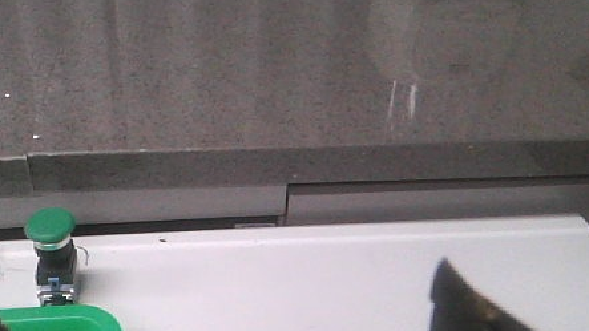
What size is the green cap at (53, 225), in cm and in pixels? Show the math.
Real span: about 3.7 cm
Endpoints: (25, 225), (73, 225)
Span in the image = 73 - 25 = 48 px
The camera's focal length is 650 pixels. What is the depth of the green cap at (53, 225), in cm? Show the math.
Depth = focal length * real span / span in the image = 650 * 3.7 / 48 = 50.1 cm
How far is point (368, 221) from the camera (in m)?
0.631
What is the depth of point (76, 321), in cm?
48.3
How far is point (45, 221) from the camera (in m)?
0.511
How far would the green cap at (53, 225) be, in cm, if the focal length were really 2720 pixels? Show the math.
Depth = focal length * real span / span in the image = 2720 * 3.7 / 48 = 209.7 cm
